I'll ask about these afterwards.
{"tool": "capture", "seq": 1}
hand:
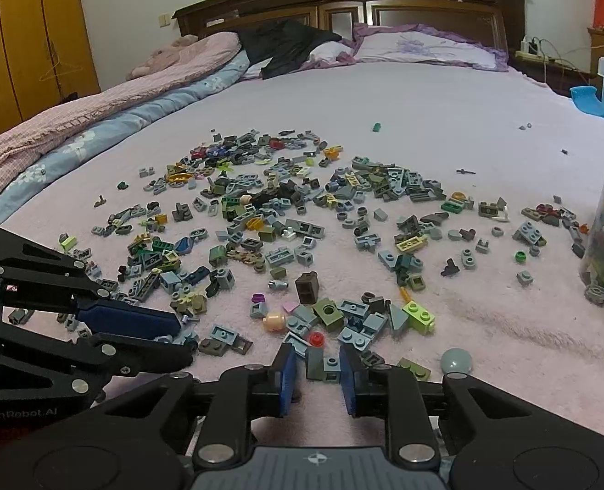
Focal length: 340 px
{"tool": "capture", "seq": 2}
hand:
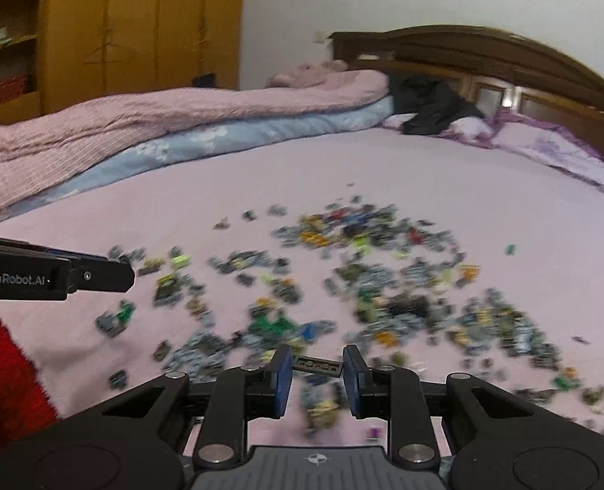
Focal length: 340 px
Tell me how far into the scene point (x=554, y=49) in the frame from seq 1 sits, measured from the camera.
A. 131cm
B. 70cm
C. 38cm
A. 131cm

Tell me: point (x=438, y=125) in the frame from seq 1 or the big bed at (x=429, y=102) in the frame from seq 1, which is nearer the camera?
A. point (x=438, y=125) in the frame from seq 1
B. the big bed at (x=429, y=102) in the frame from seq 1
A. point (x=438, y=125) in the frame from seq 1

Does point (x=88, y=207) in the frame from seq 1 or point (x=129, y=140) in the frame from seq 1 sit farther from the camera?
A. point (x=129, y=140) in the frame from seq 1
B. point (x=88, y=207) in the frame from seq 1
A. point (x=129, y=140) in the frame from seq 1

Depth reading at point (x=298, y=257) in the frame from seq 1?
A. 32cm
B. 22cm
B. 22cm

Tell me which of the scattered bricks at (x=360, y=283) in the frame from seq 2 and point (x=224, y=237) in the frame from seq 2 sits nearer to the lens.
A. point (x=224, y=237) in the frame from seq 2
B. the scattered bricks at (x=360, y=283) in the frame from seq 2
B. the scattered bricks at (x=360, y=283) in the frame from seq 2

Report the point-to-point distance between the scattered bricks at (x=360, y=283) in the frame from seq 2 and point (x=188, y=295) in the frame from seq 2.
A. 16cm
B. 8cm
A. 16cm

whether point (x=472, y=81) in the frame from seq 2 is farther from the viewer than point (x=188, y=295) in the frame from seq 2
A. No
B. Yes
B. Yes

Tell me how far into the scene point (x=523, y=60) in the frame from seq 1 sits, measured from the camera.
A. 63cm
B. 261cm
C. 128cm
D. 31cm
C. 128cm

